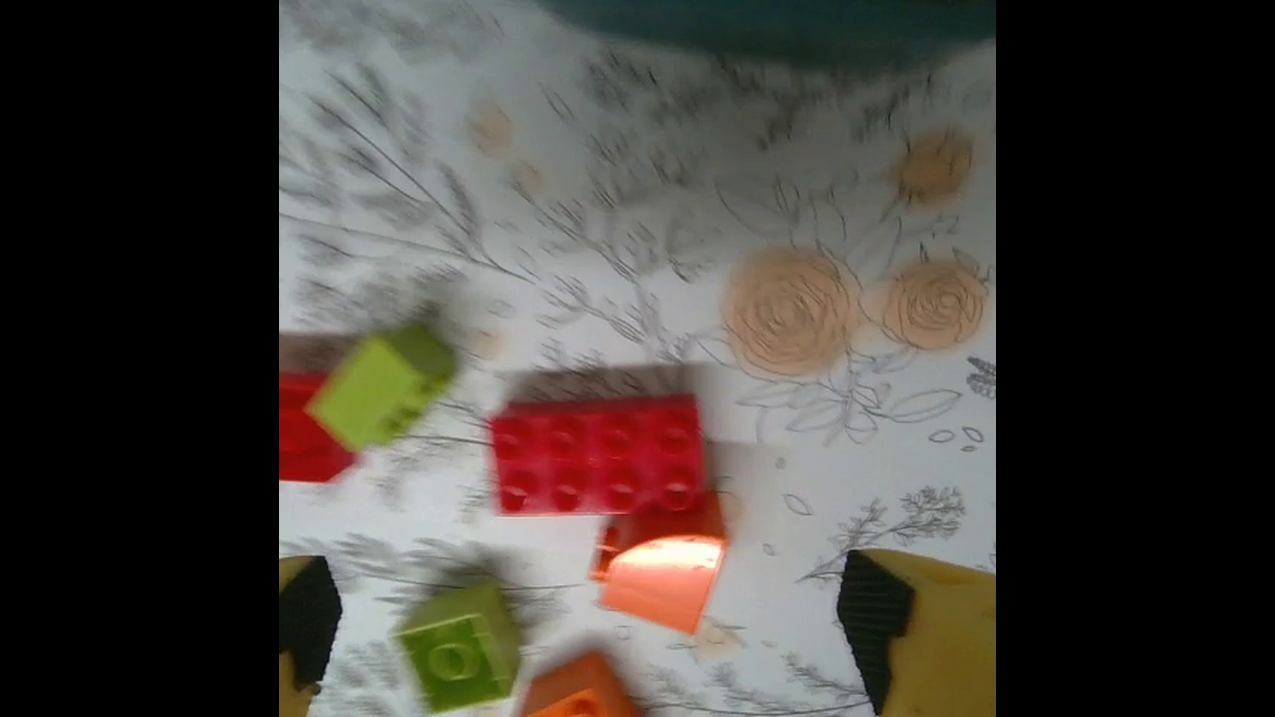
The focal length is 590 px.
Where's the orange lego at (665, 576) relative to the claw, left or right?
right
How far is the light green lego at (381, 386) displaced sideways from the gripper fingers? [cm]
left 5.8 cm
